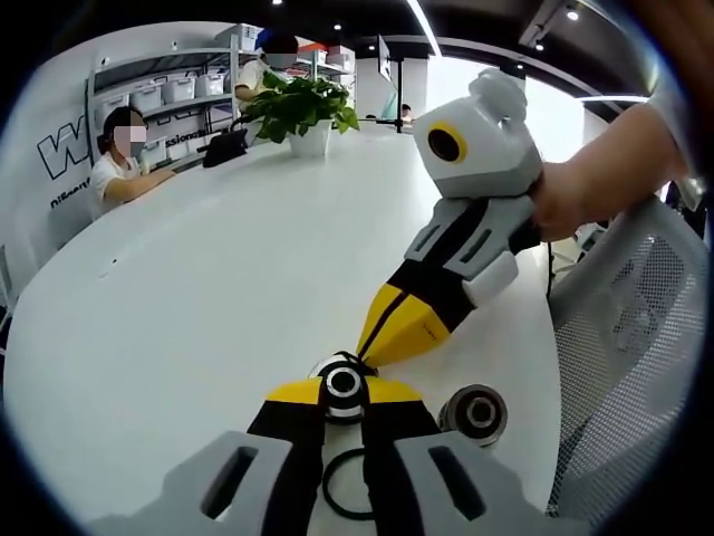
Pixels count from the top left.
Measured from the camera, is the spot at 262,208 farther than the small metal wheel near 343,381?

yes

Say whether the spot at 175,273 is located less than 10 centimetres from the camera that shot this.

no

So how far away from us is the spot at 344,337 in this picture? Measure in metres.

It's about 0.171 metres away.

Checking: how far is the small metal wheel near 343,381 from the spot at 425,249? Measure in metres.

The distance is about 0.094 metres.

